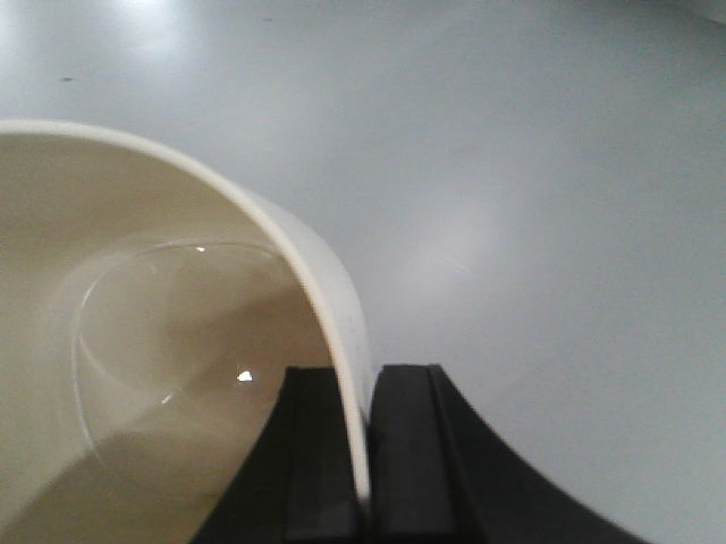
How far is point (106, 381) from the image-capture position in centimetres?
17.5

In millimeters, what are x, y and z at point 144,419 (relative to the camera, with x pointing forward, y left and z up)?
(175, 67, -52)

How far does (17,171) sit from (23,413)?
73mm

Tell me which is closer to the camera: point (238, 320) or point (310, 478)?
point (310, 478)

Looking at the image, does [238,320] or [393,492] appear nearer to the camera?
[393,492]

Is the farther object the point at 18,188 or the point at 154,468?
the point at 154,468

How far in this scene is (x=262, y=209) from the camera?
11.6cm

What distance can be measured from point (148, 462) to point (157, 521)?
1.7 centimetres

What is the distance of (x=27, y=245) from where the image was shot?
0.492 ft

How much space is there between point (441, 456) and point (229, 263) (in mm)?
106

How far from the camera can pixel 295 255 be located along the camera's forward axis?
0.358ft

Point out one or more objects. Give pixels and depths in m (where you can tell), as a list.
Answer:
- plain grey floor [545, 204]
- cream-white glossy plastic bin [160, 341]: 0.180 m

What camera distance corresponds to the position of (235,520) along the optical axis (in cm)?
7.3

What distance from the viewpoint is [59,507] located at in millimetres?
156

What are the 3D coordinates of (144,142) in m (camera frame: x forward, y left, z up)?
(0.129, 0.050, 0.025)

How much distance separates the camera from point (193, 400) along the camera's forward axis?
179 millimetres

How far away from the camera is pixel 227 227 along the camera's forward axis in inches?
6.42
